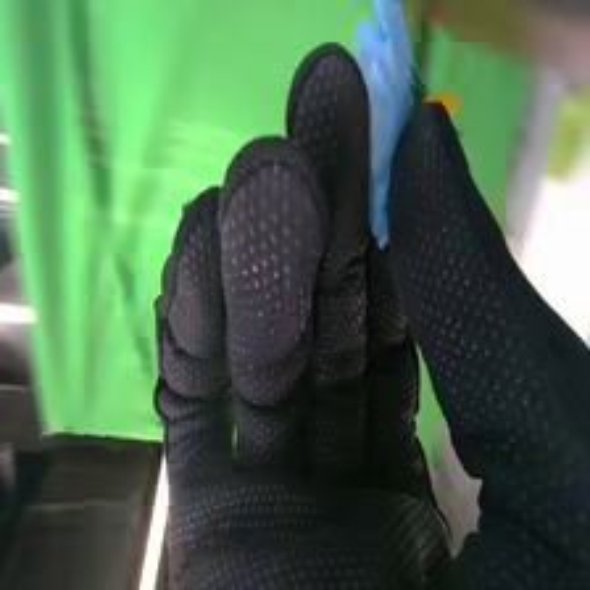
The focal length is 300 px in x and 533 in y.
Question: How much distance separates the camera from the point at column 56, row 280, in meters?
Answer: about 1.066 meters

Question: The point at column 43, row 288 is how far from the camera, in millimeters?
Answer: about 1068 millimeters

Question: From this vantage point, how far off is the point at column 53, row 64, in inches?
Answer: about 37.0 inches

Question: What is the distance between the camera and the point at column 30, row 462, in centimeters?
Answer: about 208.5 centimeters

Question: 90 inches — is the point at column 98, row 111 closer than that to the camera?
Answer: yes

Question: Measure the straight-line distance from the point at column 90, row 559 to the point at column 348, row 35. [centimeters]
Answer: about 210.9 centimeters

